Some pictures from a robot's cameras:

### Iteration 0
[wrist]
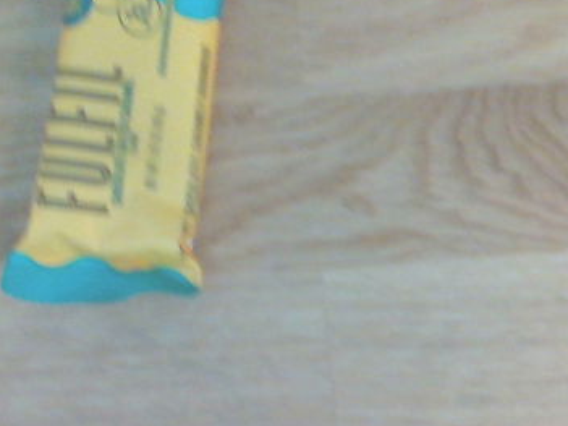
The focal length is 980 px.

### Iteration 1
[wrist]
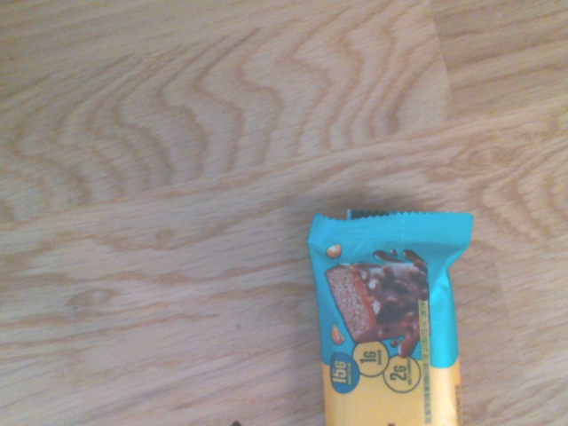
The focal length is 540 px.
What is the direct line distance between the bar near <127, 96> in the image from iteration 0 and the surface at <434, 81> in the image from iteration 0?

0.093 meters

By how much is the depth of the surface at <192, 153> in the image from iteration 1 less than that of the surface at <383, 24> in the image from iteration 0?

0.108 meters

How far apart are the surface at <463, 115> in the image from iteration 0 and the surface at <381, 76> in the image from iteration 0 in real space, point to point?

0.028 meters

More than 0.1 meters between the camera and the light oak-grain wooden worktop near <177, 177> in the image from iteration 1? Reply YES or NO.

YES

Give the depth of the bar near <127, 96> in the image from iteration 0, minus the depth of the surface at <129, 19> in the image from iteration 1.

0.080 meters

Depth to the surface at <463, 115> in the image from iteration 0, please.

0.299 meters

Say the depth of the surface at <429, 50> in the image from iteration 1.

0.198 meters

